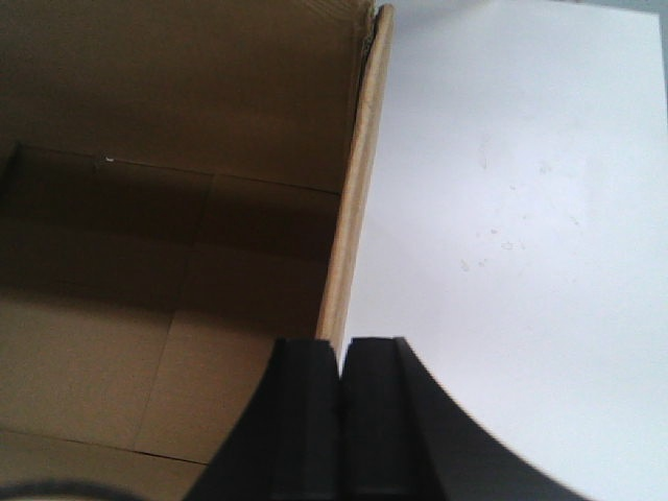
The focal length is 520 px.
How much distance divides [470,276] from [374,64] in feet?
1.078

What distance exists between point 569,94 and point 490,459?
59.2cm

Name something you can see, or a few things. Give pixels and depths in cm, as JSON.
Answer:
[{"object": "table", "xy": [522, 209], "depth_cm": 52.2}]

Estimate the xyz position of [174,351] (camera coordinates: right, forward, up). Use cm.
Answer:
(-12.6, 41.3, -9.4)

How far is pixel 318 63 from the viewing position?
0.267 meters

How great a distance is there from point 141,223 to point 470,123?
1.155 feet

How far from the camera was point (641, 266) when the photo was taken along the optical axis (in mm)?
500

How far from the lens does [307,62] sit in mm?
272

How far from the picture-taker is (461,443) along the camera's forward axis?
7.6cm

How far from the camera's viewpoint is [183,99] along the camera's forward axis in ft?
1.180

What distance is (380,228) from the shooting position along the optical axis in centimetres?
50.9

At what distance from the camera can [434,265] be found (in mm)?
495

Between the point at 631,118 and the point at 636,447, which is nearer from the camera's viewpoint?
the point at 636,447

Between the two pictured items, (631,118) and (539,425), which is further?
(631,118)

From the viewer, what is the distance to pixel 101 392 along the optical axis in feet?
1.316

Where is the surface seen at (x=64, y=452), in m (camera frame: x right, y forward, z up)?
(-0.175, 0.338, -0.143)

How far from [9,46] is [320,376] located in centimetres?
33.0

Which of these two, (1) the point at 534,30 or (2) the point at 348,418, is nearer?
(2) the point at 348,418
